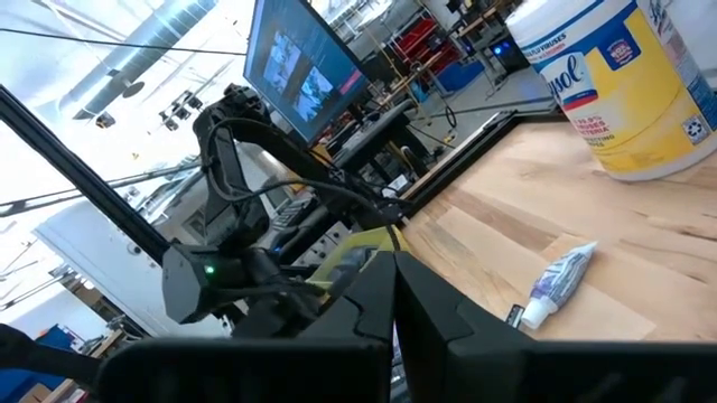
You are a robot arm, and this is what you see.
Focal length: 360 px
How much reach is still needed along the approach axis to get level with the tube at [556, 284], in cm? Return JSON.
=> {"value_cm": 17.9}
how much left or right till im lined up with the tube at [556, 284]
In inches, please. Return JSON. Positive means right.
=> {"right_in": 6.5}
